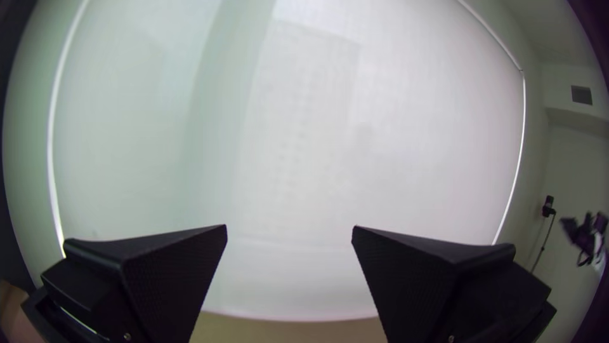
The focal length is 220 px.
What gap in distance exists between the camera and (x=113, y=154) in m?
0.405

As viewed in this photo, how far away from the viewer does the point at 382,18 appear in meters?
0.426

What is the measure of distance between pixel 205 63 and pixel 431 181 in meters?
0.671

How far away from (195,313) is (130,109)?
20.02 inches

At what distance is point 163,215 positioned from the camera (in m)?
0.454

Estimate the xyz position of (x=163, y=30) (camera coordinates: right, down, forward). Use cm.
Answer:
(-29.9, -33.7, 36.7)

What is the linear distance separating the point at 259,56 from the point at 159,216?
434mm

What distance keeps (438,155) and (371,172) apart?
24.6cm

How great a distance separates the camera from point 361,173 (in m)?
0.512

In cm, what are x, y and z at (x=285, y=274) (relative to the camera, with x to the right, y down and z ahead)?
(-1.3, 26.3, 53.5)

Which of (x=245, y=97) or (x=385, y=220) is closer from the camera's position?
(x=245, y=97)

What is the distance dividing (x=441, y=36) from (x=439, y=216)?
1.916 feet

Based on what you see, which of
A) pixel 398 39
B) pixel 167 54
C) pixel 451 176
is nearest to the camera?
pixel 167 54

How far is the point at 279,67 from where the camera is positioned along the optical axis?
1.412ft

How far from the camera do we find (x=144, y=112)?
40.2 centimetres

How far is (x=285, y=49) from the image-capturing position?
42.3 centimetres

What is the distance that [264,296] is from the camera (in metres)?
0.540

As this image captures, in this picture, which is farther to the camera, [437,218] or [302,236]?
[437,218]

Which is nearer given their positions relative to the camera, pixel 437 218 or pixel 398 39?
pixel 398 39

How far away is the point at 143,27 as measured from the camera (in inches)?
13.88

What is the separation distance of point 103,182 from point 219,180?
13.04 inches

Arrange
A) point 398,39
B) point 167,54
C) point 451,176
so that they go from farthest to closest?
point 451,176 → point 398,39 → point 167,54

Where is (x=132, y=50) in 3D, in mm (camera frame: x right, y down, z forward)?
(-382, -300, 362)
